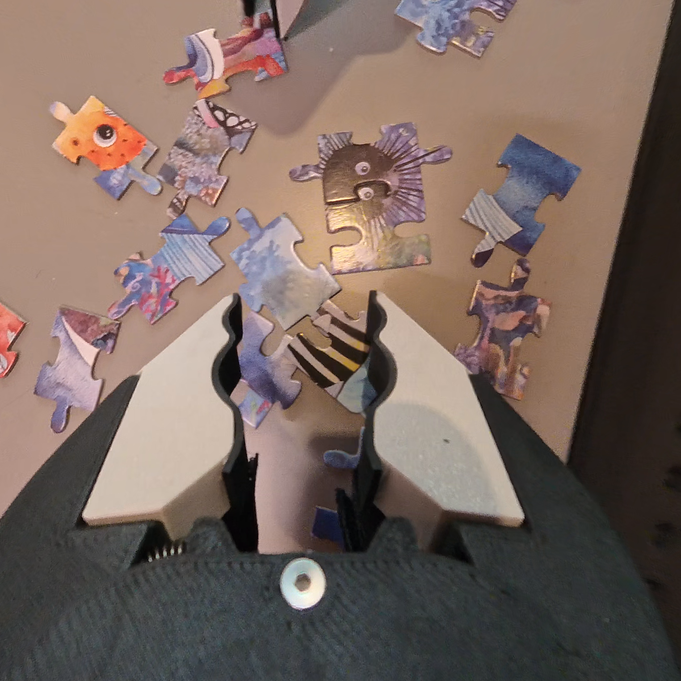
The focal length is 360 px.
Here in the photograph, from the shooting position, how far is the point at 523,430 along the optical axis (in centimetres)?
8.1

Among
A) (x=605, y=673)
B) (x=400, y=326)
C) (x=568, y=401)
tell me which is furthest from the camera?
(x=568, y=401)

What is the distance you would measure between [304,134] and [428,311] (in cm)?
10.5

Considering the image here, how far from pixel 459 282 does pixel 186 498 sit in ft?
0.494

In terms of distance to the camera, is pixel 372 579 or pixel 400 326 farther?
pixel 400 326

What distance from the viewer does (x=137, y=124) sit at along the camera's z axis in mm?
172

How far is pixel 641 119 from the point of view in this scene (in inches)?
6.90

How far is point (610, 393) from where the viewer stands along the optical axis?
0.162 metres

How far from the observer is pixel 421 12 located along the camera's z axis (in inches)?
6.89

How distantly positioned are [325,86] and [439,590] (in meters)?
0.202

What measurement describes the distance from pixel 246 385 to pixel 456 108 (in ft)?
0.544

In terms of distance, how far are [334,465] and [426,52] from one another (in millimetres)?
202

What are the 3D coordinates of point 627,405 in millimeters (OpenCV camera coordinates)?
(114, 26, 158)

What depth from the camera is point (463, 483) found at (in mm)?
69

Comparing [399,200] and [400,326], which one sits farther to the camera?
[399,200]

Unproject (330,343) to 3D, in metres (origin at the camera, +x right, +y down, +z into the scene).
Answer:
(-0.006, 0.001, 0.171)

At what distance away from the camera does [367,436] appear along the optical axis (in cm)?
7.8

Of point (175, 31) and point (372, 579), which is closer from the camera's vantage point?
point (372, 579)

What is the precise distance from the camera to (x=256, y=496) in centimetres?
16.9

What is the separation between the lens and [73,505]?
0.192 feet

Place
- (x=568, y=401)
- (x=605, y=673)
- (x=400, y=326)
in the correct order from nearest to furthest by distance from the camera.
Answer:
(x=605, y=673), (x=400, y=326), (x=568, y=401)

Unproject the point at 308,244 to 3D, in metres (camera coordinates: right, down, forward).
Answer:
(-0.016, -0.047, 0.173)
